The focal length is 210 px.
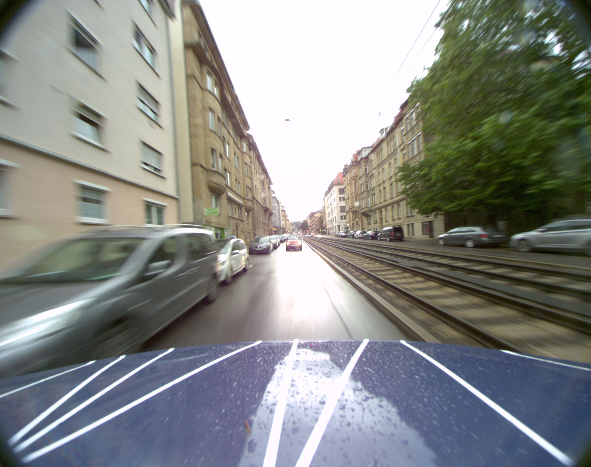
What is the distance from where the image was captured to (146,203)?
9.58m

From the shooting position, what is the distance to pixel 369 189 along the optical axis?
43.6 metres

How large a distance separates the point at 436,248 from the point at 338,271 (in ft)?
33.5

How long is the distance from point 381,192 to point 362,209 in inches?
324

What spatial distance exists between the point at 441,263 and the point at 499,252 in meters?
5.13

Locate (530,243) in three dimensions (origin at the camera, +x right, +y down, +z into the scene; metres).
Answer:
(11.55, 0.38, 10.24)

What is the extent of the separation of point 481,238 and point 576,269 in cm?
813

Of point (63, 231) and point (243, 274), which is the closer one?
point (63, 231)

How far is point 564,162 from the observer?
1006cm

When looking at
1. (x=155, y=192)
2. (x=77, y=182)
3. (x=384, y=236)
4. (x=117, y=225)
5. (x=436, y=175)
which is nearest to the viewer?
(x=77, y=182)

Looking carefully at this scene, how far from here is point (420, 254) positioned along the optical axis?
11.5m

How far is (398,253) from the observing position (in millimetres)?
12932

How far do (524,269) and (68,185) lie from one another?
46.3ft

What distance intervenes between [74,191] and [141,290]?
21.9 feet

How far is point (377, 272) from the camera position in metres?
8.00

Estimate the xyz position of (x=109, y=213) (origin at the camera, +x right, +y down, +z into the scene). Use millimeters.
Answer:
(-6914, -826, 7652)

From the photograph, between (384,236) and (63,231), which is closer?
(63,231)

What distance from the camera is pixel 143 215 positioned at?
936 centimetres

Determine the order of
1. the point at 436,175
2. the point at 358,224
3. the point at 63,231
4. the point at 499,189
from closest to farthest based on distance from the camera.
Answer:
the point at 63,231, the point at 499,189, the point at 436,175, the point at 358,224

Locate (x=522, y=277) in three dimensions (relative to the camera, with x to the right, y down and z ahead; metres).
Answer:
(6.49, 1.20, 5.95)

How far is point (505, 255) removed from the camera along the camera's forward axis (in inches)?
379

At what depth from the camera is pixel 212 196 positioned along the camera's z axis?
1782cm

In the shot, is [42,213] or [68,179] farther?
[68,179]
